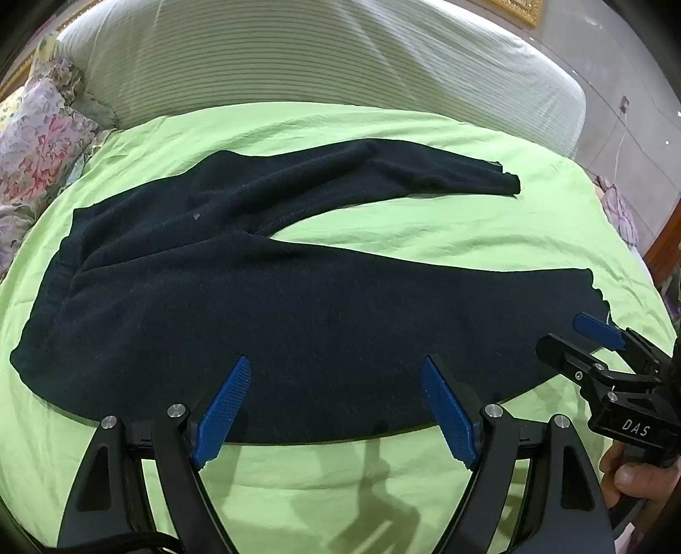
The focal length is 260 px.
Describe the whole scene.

Dark pants are laid out on a light green bed sheet, in front of a headboard covered with pale striped fabric. Floral pillows sit at the left, and part of a tiled surface shows at the upper right. Black grippers with blue pads reach in from the bottom and right, and a hand is holding the one on the right.

Pixel (274, 101) or the dark navy knit pants seen at (238, 298): which one is nearer the camera? Use a full sentence.

Comparing pixel (274, 101) with the dark navy knit pants seen at (238, 298), the nearer to the camera is the dark navy knit pants seen at (238, 298).

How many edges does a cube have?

Twelve edges

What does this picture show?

A pair of dark pants lies spread out on a bed with a light green sheet, with black and blue grippers in the foreground.

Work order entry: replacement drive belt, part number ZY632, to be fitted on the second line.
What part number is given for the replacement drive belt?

The part number is ZY632.

